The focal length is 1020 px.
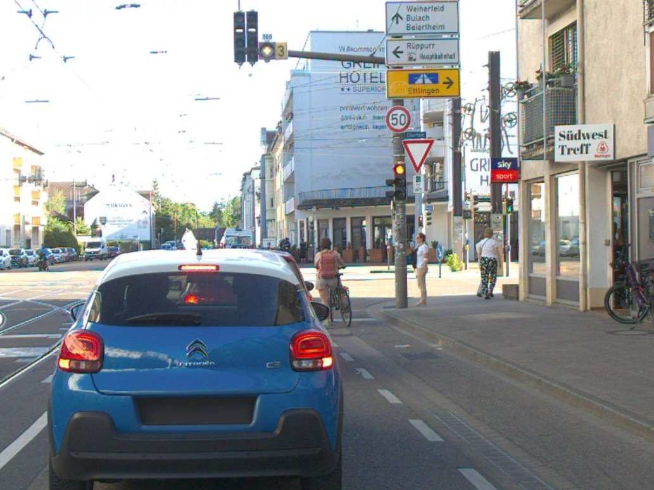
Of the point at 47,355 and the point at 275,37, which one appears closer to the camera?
the point at 47,355

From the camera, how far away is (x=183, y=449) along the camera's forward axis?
17.8 ft

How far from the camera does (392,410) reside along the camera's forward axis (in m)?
9.60

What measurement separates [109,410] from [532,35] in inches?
732

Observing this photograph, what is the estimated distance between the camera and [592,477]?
6.94 meters

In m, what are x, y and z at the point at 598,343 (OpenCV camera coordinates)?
(3.62, 1.25, 13.70)

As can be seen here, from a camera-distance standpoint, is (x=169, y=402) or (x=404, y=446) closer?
(x=169, y=402)

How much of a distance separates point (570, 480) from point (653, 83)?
9.31 meters

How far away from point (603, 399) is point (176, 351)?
5.14 metres

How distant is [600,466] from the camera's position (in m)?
7.18

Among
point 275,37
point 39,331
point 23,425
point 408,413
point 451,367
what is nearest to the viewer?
point 23,425

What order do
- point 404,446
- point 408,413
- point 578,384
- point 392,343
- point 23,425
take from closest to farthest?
point 404,446 → point 23,425 → point 408,413 → point 578,384 → point 392,343

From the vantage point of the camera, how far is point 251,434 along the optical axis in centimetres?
549

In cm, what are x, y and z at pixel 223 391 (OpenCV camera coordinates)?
(-56, 75, 551)

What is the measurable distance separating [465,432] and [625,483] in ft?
7.15

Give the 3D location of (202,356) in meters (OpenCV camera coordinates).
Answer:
(-0.68, 0.58, 5.57)

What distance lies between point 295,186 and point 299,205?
131 centimetres

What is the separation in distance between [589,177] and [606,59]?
214 cm

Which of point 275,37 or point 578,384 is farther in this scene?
point 275,37

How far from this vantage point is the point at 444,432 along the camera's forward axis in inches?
341

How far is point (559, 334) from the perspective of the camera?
15.0 m

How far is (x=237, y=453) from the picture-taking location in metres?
5.48

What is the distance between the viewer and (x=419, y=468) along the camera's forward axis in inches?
281
